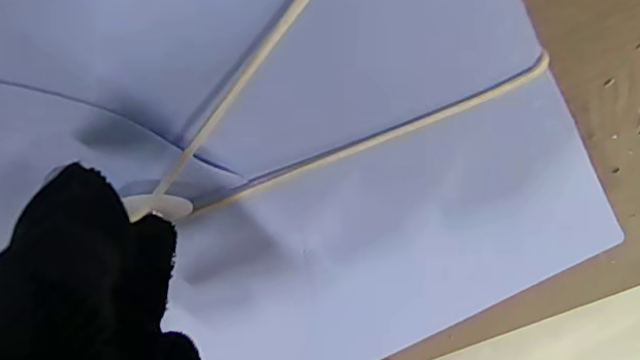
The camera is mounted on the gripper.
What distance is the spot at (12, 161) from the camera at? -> Around 0.109 m.
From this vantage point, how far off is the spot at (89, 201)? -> Around 0.089 m.
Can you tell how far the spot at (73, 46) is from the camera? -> Around 0.097 m.
